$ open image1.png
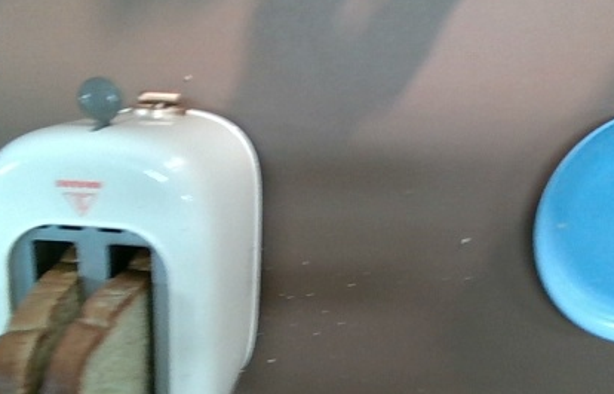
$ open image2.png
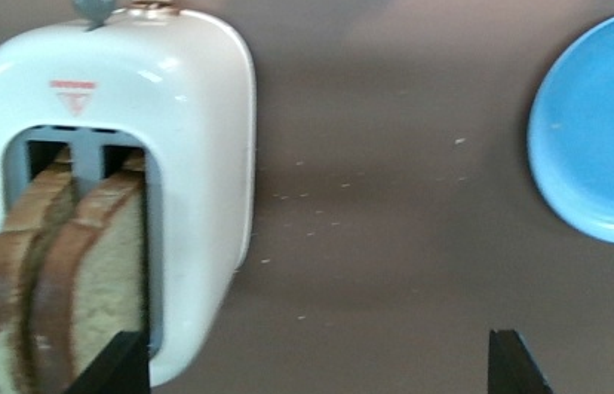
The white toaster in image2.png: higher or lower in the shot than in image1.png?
Higher.
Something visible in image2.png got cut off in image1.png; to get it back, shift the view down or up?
Down.
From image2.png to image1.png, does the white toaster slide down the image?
Yes.
